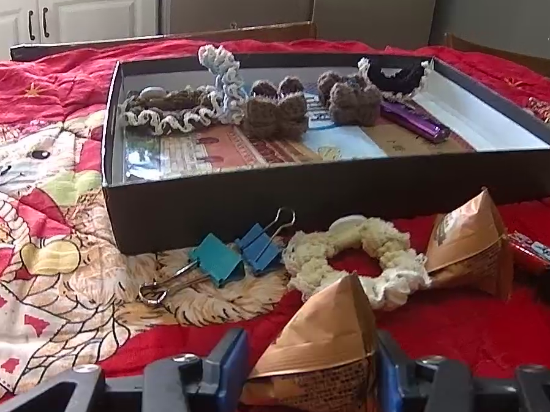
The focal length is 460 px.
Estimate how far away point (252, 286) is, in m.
0.207
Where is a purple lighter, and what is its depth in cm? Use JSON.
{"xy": [403, 114], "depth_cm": 36.3}
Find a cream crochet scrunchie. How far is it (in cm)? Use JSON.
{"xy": [307, 255], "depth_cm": 21.4}
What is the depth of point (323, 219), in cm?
24.4
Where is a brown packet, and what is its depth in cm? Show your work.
Location: (467, 244)
Opposite edges: (466, 285), (481, 192)
Size in the image = √((481 - 466)² + (285 - 192)²) = 94 px
Physical size ≈ 4.4 cm
Distance = focal length · physical size / size in the image = 460 · 4.4 / 94 = 21.5 cm
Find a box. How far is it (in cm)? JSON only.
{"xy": [171, 189], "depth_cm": 20.4}
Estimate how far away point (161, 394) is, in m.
0.087
